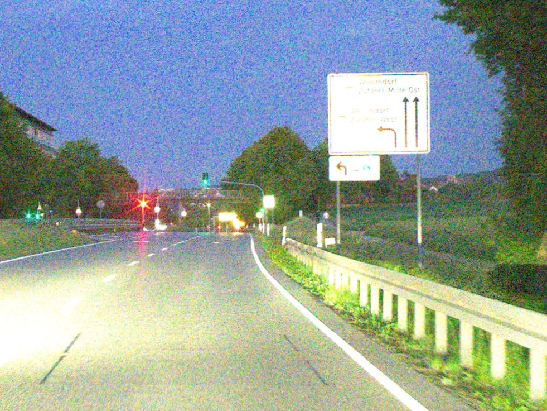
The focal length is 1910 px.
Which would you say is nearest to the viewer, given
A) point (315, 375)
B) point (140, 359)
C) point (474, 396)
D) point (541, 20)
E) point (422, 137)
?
point (474, 396)

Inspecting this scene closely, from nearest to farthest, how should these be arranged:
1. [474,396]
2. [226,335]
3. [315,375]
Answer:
[474,396] < [315,375] < [226,335]

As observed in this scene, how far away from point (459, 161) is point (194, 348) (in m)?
28.6

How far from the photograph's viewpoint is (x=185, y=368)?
17.6m

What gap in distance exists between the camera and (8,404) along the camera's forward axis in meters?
14.5

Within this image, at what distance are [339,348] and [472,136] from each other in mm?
27526

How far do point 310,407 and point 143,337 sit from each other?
748cm

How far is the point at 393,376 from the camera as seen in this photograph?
56.6 ft

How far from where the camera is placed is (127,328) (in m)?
23.4

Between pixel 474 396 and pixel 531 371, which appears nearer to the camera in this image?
pixel 474 396

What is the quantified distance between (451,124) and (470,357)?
27.6 m

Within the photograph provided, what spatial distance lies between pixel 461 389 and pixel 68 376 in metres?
3.46

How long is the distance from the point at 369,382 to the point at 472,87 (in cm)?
3187

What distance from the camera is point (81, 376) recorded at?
1689 cm

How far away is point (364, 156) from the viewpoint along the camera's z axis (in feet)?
158

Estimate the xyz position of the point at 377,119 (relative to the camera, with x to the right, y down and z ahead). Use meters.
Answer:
(2.59, -2.13, 48.01)

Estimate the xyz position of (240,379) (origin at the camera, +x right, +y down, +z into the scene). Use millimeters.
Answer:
(-288, 1513, 16719)

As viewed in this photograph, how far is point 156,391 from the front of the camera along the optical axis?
15.7 meters

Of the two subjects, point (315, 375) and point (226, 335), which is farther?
point (226, 335)

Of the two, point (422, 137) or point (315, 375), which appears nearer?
point (315, 375)

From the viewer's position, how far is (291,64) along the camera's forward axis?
48174 mm

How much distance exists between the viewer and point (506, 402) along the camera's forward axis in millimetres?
15455

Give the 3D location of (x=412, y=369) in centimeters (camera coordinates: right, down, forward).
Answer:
(131, 154, 1815)
